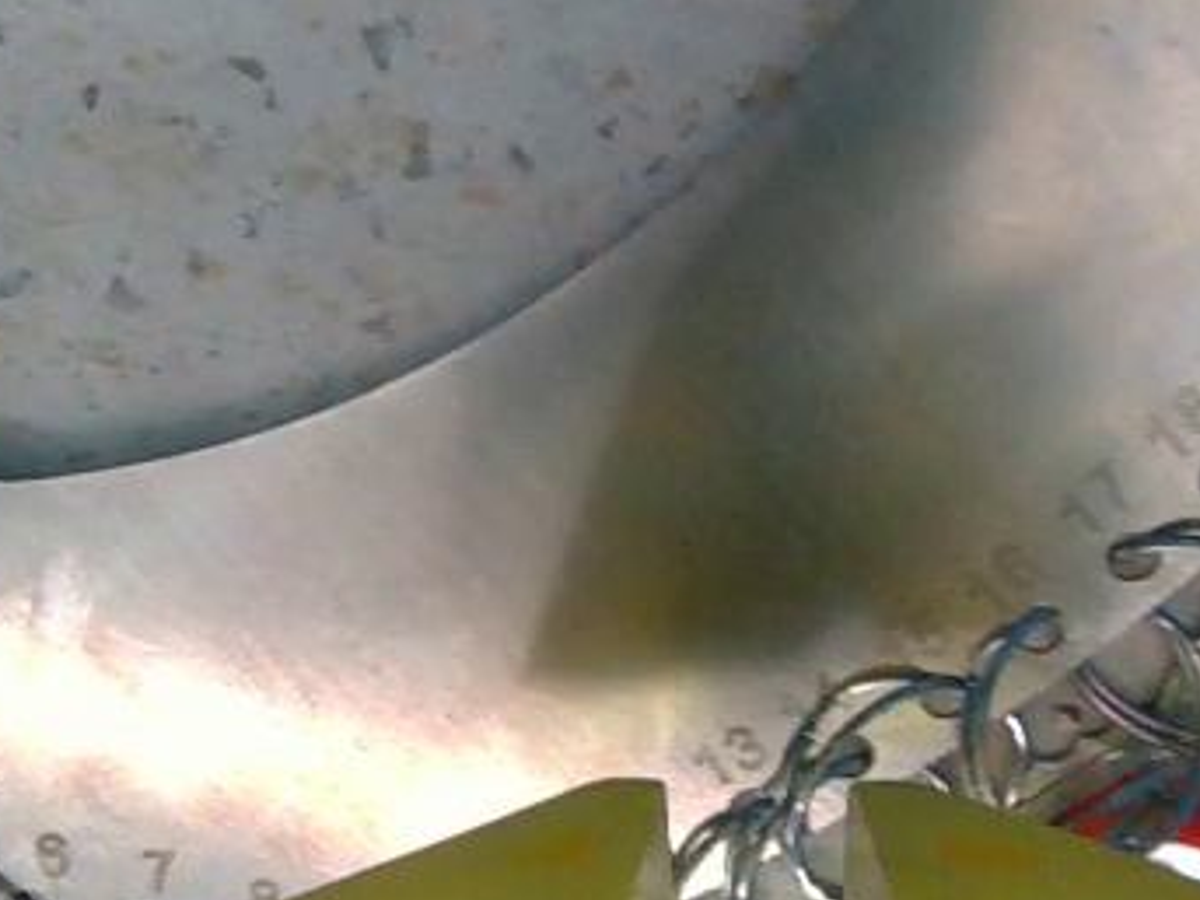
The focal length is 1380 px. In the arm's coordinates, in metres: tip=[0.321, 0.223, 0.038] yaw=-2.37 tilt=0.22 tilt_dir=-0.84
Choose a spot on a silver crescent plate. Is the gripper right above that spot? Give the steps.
Silver crescent plate: at (1131, 131)
Going straight down, the gripper lands at: (752, 663)
Offset right in the image ≈ 0.030 m
Offset up in the image ≈ 0.046 m
Image right, in the arm's axes = (cos(yaw), sin(yaw)) = (cos(-2.37), sin(-2.37)) = (-0.717, -0.697)
Image up, in the arm's axes = (-sin(yaw), cos(yaw)) = (0.697, -0.717)
Move = offset right × image right + offset up × image up = 0.030 × (-0.717, -0.697) + 0.046 × (0.697, -0.717) = (0.011, -0.054) m
Target = tip + move = (0.321, 0.223) + (0.011, -0.054) = (0.332, 0.169) m
Distance to move = √(0.011² + (-0.054)²) = 0.055 m
Lined up (within 0.02 m)? 0.055 ≥ 0.02, so no
